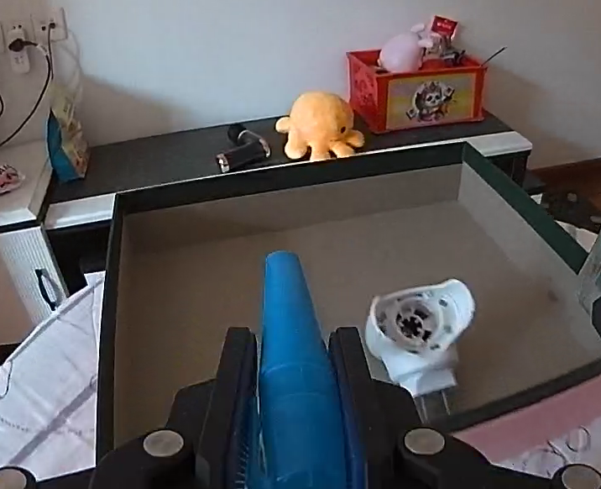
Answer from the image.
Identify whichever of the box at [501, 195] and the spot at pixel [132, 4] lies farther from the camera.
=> I'd go with the spot at pixel [132, 4].
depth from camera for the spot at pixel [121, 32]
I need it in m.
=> About 1.158 m from the camera.
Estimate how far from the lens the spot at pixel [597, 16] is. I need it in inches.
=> It's 57.8 in away.
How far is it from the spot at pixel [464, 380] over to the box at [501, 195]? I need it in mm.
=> They're about 150 mm apart.
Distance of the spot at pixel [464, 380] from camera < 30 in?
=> Yes
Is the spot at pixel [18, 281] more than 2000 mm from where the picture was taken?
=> No
